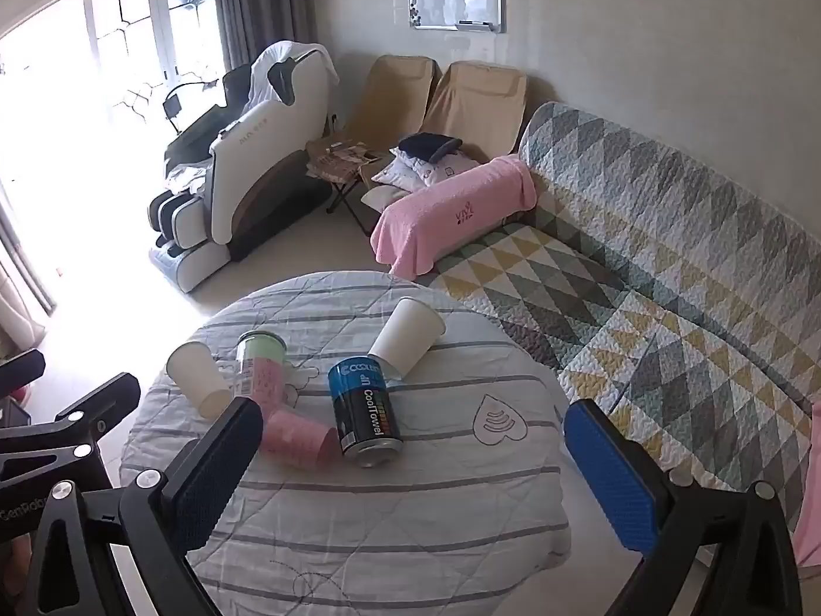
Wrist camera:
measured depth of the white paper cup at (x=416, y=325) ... 44cm
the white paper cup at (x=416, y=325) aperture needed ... 6cm
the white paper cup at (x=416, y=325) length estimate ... 9cm
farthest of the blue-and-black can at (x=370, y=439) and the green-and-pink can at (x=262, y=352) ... the green-and-pink can
